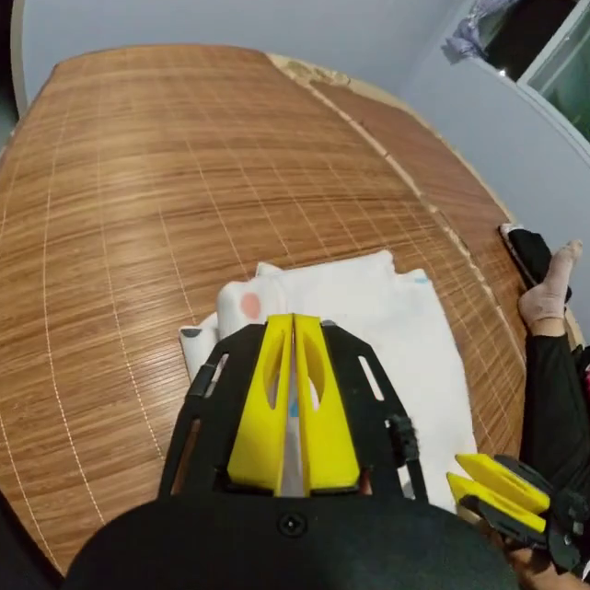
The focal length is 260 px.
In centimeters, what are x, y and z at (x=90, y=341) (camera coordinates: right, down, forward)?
(-23.0, 4.7, 23.6)

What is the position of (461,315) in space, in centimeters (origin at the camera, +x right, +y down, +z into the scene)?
(35.9, 3.6, 49.2)

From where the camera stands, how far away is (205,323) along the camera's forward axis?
0.280 meters

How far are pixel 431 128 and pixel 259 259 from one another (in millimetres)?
1774

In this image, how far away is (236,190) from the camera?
1.416ft

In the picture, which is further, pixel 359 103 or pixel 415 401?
pixel 359 103

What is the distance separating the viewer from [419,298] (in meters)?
0.412

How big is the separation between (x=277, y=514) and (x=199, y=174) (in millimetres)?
489

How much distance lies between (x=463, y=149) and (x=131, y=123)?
6.256 feet

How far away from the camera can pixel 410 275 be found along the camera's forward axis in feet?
1.434

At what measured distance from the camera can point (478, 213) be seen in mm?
880

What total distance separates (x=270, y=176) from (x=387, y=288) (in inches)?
12.01

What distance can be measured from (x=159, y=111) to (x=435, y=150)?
1.228 m

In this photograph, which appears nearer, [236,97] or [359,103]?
[236,97]

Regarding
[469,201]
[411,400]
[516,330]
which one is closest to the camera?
[411,400]

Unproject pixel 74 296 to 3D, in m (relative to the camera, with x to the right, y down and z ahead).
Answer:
(-0.269, -0.005, 0.250)

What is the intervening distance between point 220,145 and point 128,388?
48.0 cm

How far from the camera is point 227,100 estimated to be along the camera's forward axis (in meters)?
0.618

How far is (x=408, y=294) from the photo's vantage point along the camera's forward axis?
0.409 metres

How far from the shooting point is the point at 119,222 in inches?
12.61

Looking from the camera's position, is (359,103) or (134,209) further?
(359,103)

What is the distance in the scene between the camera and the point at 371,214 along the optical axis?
539 mm

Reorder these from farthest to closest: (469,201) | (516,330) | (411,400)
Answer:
(469,201) > (516,330) > (411,400)
